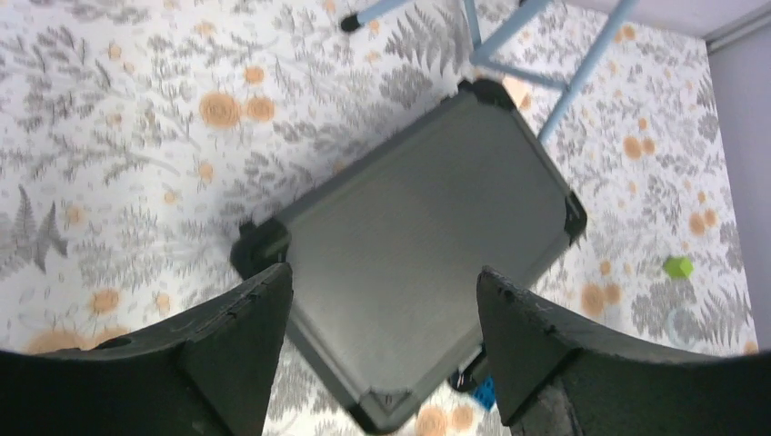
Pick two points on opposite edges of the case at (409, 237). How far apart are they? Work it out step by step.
Actual size ≈ 20.3 cm
Edge pixels: (358, 161), (480, 344)
Size in pixels = sqrt((480 - 358)^2 + (344 - 161)^2) = 220 px
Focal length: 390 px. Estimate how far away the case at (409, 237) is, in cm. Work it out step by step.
Distance from the camera = focal length * actual size / size in pixels = 390 * 20.3 / 220 = 36.0 cm
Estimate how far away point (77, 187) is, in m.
0.35
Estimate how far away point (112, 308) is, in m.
0.34
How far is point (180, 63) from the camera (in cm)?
39.6
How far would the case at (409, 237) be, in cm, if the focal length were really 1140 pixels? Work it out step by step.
Distance from the camera = focal length * actual size / size in pixels = 1140 * 20.3 / 220 = 105.2 cm
